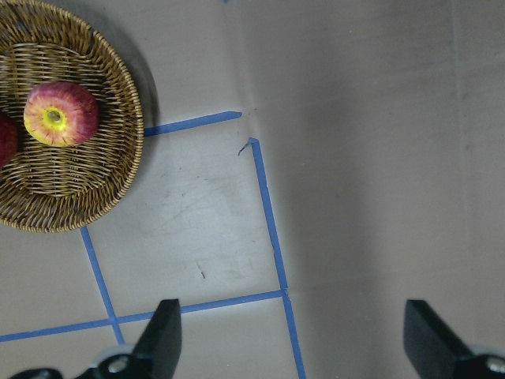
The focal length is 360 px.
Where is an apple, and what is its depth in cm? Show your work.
Location: (60, 108)
Edges: (61, 81), (61, 146)
Size in pixels = 146 - 81 = 65 px
Actual size ≈ 6.5 cm
Depth = focal length * actual size / size in pixels = 360 * 6.5 / 65 = 36.0 cm
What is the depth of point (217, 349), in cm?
50.2
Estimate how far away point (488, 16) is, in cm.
39.8
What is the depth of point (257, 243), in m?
0.465
